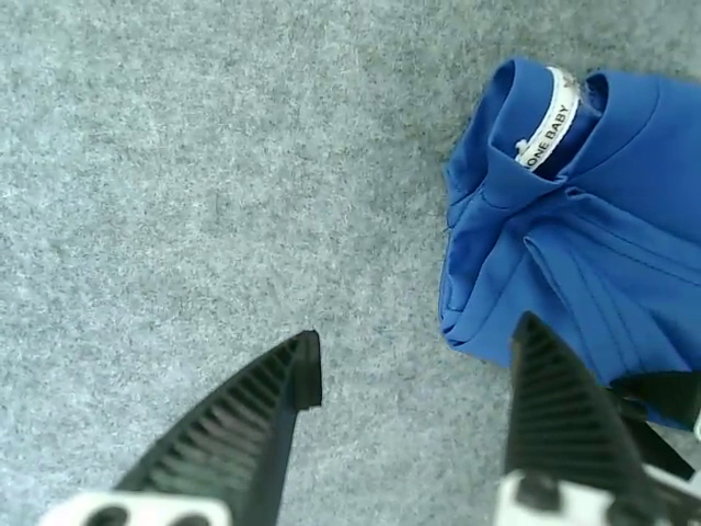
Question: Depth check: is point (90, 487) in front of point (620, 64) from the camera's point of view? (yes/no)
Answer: No

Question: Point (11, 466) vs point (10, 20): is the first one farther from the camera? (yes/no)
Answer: Yes

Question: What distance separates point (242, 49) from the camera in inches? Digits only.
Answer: 7.9

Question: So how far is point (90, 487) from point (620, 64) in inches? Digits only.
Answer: 12.1

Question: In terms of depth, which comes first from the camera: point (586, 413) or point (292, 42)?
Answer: point (586, 413)

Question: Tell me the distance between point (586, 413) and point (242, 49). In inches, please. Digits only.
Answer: 7.1

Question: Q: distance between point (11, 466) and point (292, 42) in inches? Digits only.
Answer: 9.5

